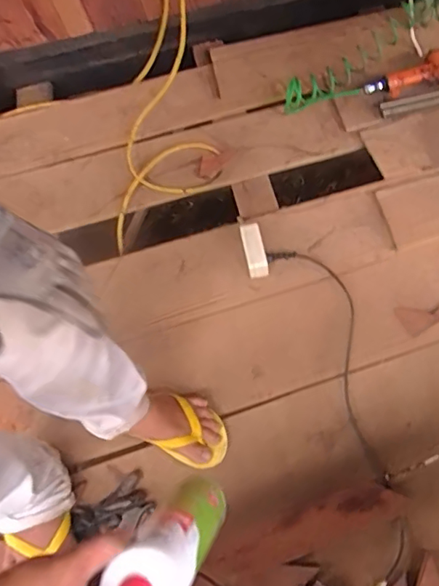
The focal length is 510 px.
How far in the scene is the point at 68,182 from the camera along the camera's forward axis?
127.9 centimetres

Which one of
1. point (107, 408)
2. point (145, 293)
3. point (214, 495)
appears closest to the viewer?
point (214, 495)

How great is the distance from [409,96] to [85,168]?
2.690ft

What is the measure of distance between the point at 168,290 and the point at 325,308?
1.087ft

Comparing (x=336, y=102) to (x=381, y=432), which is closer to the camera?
(x=381, y=432)

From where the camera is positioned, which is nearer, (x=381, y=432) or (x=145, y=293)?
(x=381, y=432)

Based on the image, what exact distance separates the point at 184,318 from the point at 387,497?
19.85 inches

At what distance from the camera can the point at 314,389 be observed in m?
0.958

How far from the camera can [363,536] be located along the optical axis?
82.3 cm

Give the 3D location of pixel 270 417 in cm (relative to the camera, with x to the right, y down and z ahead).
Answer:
(10.3, 22.3, 95.7)

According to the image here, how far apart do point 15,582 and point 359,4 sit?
1554 mm

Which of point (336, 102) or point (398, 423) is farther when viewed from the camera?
point (336, 102)

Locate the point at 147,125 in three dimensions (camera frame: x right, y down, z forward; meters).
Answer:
(-0.174, -0.433, 1.317)

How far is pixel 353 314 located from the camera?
99.6 cm

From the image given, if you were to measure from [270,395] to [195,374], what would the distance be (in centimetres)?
14.9

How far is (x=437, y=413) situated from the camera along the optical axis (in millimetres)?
886

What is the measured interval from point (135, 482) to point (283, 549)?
283mm

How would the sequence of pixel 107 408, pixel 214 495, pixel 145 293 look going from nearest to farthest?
pixel 214 495 → pixel 107 408 → pixel 145 293

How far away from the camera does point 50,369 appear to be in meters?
0.670

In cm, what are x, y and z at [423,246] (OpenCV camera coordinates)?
(43.4, -9.8, 101.2)

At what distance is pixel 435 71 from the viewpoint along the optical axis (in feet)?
3.732

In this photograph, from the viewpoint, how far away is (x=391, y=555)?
80.8cm

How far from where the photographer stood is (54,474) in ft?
3.048
